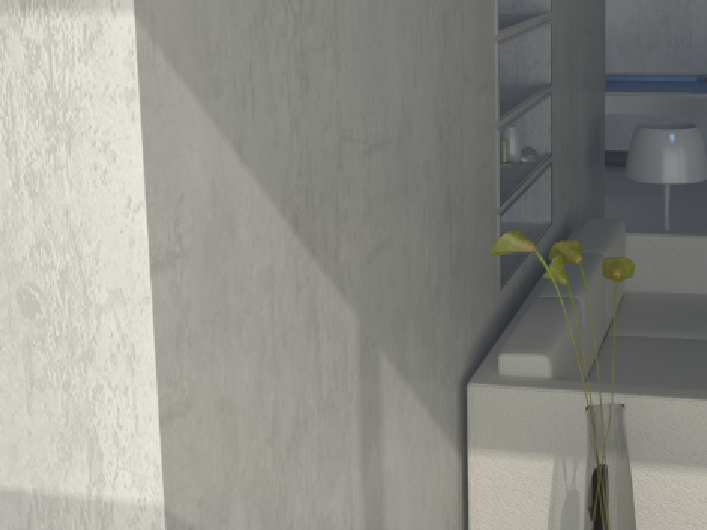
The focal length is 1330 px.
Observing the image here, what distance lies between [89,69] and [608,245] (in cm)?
314

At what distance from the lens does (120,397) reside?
5.93ft

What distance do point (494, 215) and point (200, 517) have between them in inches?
80.4

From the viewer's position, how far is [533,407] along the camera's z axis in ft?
11.1

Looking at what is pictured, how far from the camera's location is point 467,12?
3.39 metres

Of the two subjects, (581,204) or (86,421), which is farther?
(581,204)

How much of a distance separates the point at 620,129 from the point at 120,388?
828 cm

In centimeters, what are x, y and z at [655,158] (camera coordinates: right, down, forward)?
(122, -43, 532)

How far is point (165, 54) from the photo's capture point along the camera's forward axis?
176 cm

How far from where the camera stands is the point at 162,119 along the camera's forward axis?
5.77 ft

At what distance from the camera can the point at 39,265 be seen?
70.7 inches

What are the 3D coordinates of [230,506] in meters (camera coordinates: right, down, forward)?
(-0.19, 0.36, 2.05)

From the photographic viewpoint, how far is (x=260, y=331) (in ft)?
6.99

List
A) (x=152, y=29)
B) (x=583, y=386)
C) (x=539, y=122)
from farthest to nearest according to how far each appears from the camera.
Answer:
(x=539, y=122) > (x=583, y=386) > (x=152, y=29)

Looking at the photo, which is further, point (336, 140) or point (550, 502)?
point (550, 502)

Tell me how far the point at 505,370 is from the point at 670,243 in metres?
1.73

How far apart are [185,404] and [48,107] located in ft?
1.48

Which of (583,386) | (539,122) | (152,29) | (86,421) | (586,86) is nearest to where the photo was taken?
(152,29)

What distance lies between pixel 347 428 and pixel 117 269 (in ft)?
3.05

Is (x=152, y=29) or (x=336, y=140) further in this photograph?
(x=336, y=140)

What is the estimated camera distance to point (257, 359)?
2.12m

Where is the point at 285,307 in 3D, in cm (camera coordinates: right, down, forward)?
(-11, 7, 223)

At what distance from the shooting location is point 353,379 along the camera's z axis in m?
2.61
